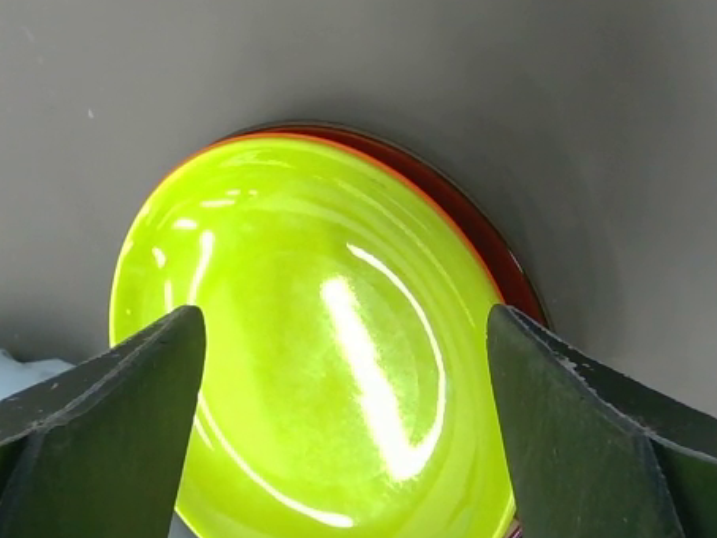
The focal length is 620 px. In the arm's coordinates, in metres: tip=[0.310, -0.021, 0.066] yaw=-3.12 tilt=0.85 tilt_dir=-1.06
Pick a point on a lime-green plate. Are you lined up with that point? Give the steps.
Lime-green plate: at (345, 481)
Where the gripper would land, going straight down: (396, 292)
Error right in the image: about -0.019 m
Error up in the image: about -0.067 m
Image right, in the arm's axes = (cos(yaw), sin(yaw)) = (cos(-3.12), sin(-3.12)) = (-1.000, -0.022)
Image up, in the arm's axes = (-sin(yaw), cos(yaw)) = (0.022, -1.000)
Move = error right * image right + error up * image up = -0.019 * (-1.000, -0.022) + (-0.067) * (0.022, -1.000) = (0.018, 0.067) m
Goal = tip + move = (0.310, -0.021) + (0.018, 0.067) = (0.328, 0.046) m
Distance to move = sqrt(0.018^2 + 0.067^2) = 0.069 m
Lined up (within 0.02 m)? 0.069 >= 0.02, so no
